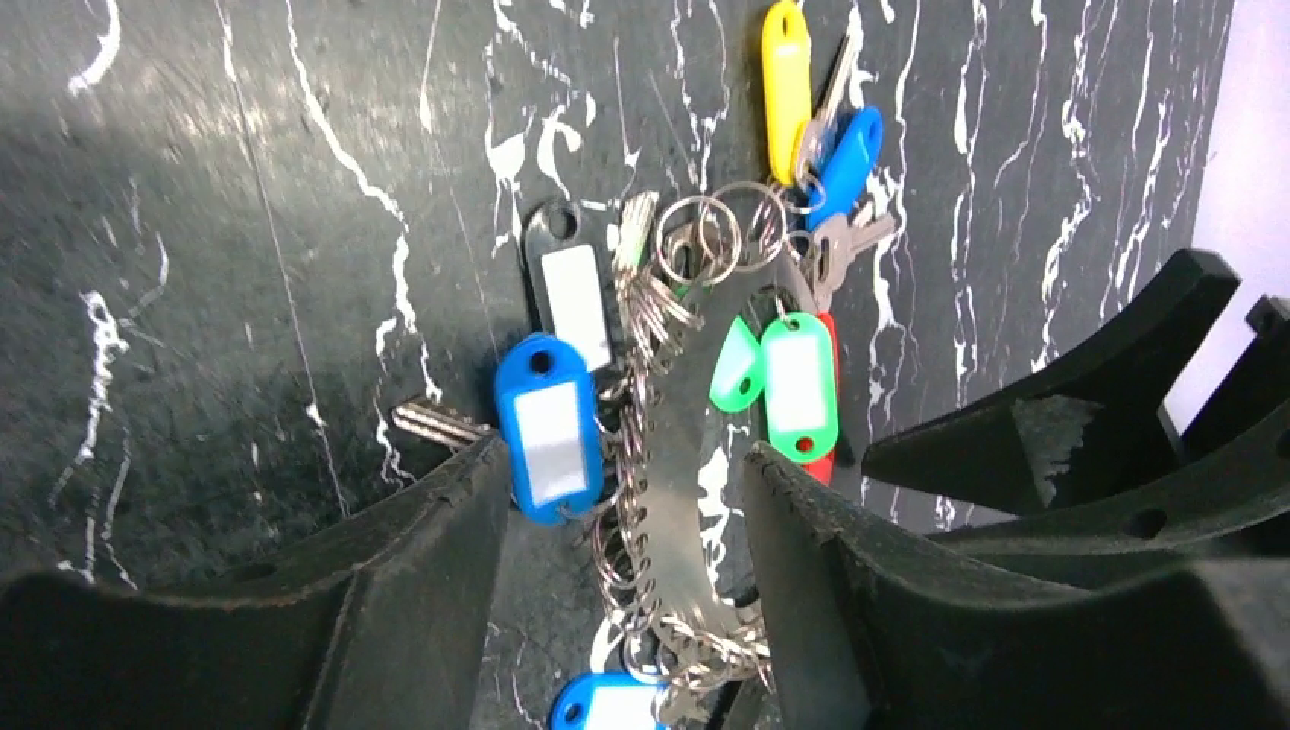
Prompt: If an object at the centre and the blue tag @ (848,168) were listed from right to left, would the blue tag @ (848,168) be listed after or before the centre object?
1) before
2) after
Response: 1

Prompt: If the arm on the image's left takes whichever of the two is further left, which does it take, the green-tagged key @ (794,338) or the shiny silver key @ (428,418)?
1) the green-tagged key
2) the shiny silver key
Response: 2

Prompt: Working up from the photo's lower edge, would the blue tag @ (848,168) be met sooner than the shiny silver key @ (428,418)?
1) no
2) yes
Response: 1

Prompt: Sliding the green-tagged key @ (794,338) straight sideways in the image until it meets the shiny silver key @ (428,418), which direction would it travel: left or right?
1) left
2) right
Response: 1

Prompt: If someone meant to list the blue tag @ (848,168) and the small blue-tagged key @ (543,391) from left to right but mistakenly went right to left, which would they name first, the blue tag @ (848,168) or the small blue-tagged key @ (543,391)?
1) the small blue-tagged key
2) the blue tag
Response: 2

